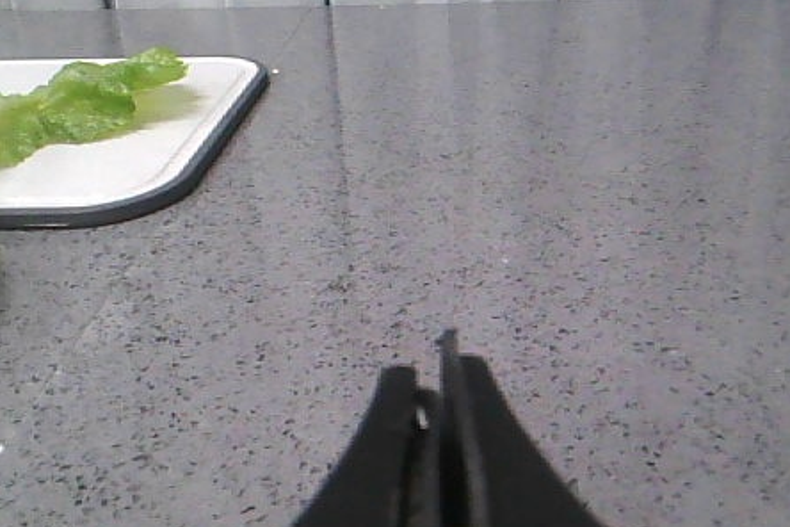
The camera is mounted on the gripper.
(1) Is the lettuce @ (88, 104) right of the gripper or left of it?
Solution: Left
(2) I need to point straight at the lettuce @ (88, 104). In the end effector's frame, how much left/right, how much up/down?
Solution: Left: 7.1 inches, down: 2.0 inches
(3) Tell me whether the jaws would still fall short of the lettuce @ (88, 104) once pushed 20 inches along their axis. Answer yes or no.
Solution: No
